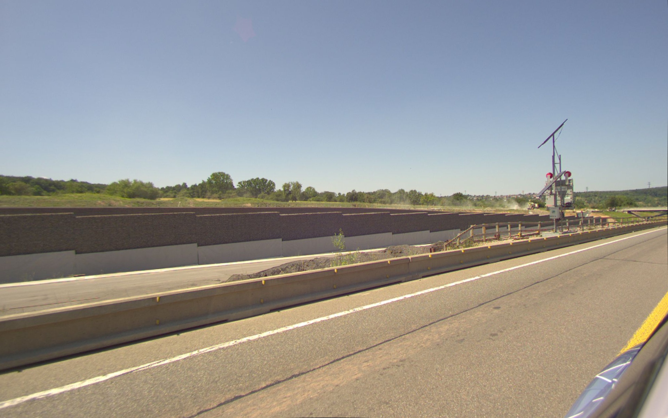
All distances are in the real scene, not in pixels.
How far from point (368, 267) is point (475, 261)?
401 inches

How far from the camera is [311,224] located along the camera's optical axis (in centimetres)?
4460

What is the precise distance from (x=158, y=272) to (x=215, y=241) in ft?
30.0

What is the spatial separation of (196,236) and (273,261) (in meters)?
8.76

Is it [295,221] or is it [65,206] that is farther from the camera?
[65,206]

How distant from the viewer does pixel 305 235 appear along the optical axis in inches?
1731

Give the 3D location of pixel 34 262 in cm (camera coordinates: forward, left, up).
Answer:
(2716, 2323, -435)

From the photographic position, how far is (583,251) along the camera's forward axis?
40.2 ft

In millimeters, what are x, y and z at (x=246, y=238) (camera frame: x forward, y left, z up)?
(38848, 9333, -3584)

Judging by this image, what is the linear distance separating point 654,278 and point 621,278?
28.8 inches

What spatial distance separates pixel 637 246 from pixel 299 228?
3378cm

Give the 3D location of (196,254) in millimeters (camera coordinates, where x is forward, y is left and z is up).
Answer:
(35036, 13516, -4776)

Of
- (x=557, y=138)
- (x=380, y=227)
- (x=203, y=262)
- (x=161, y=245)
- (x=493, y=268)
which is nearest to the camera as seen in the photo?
(x=493, y=268)

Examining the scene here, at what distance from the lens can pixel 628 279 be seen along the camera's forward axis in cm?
716

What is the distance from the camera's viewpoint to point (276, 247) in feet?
134

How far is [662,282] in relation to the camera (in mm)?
6890

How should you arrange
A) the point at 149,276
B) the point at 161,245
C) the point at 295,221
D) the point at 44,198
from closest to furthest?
the point at 149,276 → the point at 161,245 → the point at 295,221 → the point at 44,198

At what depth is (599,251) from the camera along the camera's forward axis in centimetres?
1197

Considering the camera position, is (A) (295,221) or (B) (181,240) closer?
(B) (181,240)

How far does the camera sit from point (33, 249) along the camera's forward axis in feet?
90.1

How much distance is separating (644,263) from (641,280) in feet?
9.53

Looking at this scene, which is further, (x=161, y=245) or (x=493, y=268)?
(x=161, y=245)

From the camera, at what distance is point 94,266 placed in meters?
29.6
